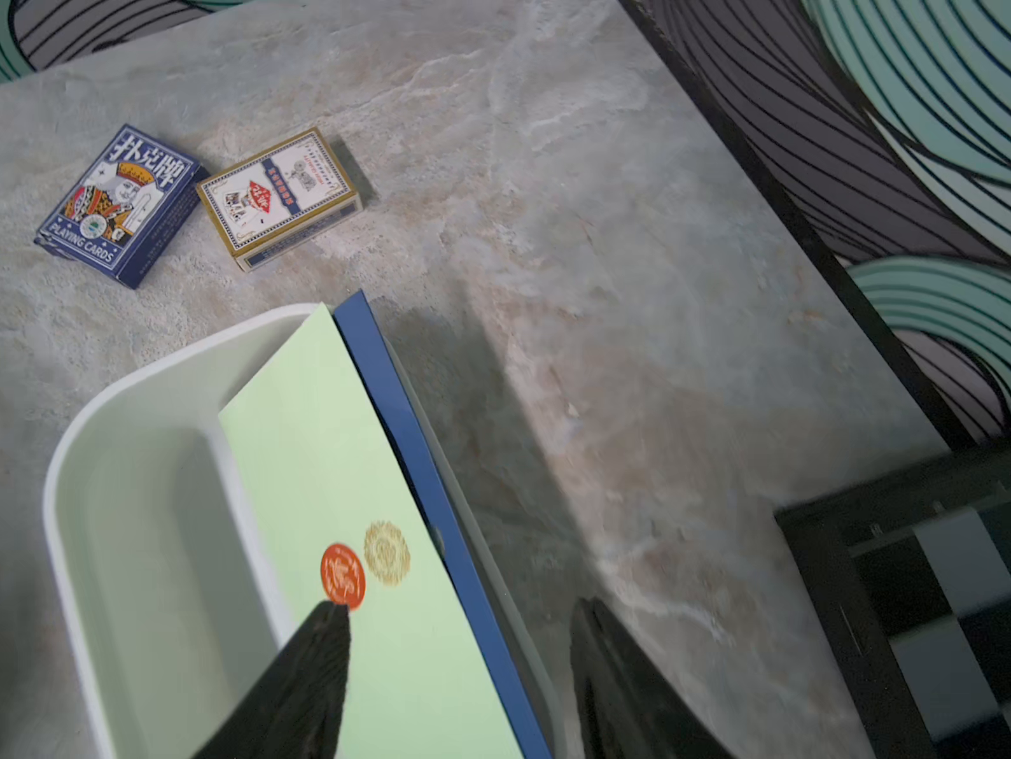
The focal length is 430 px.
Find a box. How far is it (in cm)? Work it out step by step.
Pixel: (130, 202)
Opposite edges: (85, 262), (168, 146)
Apparent size = sqrt((168 - 85)^2 + (262 - 146)^2) = 143 px
Actual size: about 8.3 cm
Distance = focal length * actual size / apparent size = 430 * 8.3 / 143 = 25.0 cm
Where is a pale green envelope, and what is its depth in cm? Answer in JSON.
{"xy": [324, 484], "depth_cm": 19.5}
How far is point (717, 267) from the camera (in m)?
0.293
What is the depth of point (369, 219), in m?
0.284
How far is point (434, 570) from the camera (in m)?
0.162
